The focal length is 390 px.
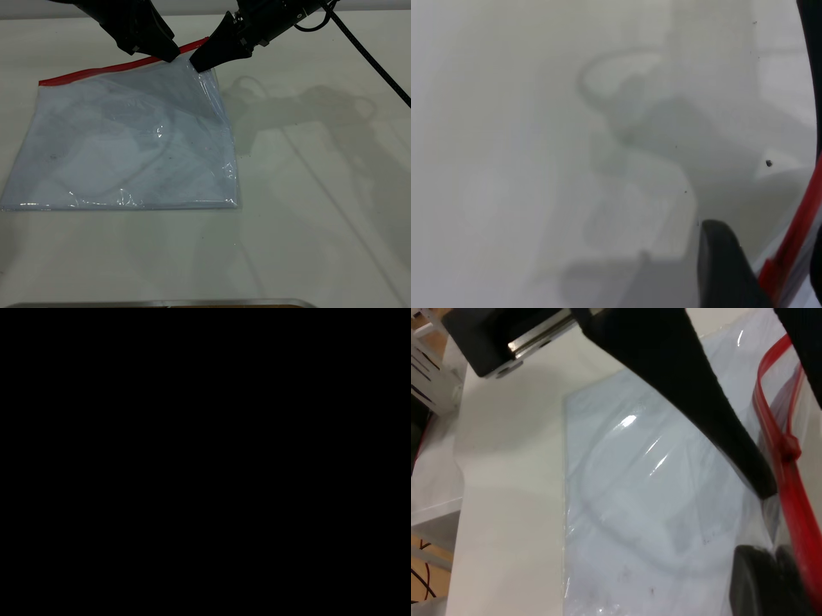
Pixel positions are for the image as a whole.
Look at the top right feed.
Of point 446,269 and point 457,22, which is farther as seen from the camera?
point 457,22

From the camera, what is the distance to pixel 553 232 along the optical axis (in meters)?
0.25

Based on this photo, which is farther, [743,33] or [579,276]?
[743,33]

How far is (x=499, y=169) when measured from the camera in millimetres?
267

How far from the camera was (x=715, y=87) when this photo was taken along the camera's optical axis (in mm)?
276

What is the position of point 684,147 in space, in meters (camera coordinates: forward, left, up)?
(0.267, -0.044, 0.007)

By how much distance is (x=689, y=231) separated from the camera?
0.25m

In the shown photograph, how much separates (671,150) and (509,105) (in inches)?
4.67

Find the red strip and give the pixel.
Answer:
[796, 238]

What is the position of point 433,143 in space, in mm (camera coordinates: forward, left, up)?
(274, 129, 10)

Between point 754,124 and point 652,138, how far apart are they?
0.07 m

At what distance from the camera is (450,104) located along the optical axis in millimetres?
282

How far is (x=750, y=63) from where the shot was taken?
28.2cm

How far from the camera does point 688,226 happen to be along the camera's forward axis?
0.25 metres

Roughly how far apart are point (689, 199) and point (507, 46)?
174mm

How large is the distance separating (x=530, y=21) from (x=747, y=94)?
0.17m

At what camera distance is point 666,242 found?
25.1cm
